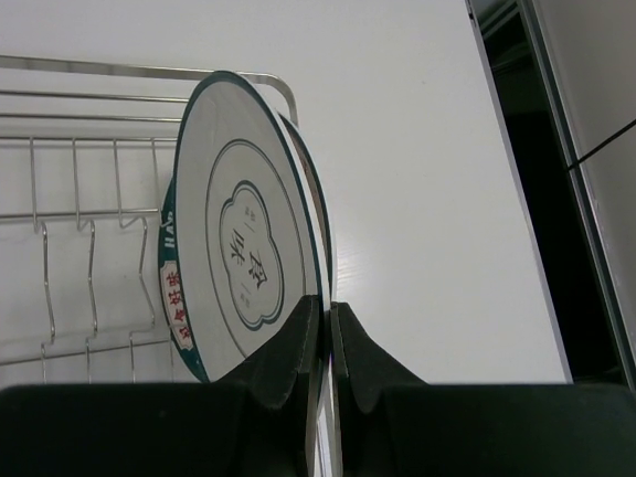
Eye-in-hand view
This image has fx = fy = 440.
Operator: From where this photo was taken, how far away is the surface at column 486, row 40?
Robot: roughly 0.801 m
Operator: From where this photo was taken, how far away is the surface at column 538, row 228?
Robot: roughly 0.764 m
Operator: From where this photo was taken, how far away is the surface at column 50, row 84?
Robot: roughly 0.379 m
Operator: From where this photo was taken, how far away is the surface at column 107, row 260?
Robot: roughly 0.371 m
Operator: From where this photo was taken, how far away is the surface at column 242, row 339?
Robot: roughly 0.225 m
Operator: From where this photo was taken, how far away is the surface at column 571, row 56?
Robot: roughly 0.674 m
